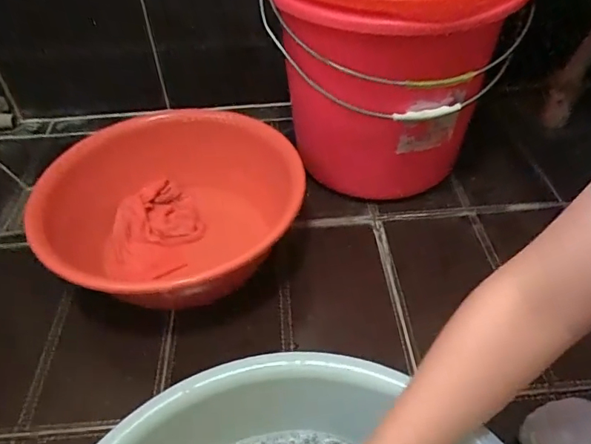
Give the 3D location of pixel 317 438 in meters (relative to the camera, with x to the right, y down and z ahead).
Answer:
(0.021, 0.210, 0.468)

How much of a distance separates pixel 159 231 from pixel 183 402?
0.363 metres

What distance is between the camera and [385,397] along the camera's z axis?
423 millimetres

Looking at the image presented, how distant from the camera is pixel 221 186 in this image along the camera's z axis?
0.765 m

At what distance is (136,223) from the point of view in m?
0.728

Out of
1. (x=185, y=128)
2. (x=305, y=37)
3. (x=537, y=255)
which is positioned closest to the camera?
(x=537, y=255)

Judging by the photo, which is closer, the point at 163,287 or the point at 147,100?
the point at 163,287

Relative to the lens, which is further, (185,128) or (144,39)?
(144,39)

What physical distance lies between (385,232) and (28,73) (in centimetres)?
75.2

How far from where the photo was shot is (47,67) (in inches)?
36.76

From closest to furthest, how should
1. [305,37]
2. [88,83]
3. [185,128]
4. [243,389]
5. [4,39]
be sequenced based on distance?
[243,389] → [305,37] → [185,128] → [4,39] → [88,83]

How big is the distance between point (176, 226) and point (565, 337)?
555mm

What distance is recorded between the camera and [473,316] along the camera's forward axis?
337 millimetres

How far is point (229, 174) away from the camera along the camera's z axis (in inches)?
29.96

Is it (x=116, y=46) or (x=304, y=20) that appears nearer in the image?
(x=304, y=20)

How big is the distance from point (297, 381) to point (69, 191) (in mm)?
497

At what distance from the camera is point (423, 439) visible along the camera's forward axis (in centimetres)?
34.2

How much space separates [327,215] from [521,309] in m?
0.461

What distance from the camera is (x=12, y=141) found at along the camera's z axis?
95.5cm

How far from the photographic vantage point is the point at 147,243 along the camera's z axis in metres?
0.707

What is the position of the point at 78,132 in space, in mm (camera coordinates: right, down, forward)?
(-429, -177, 961)

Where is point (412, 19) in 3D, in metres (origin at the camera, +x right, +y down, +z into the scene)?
(0.125, -0.216, 0.514)

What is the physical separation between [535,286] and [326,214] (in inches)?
18.37
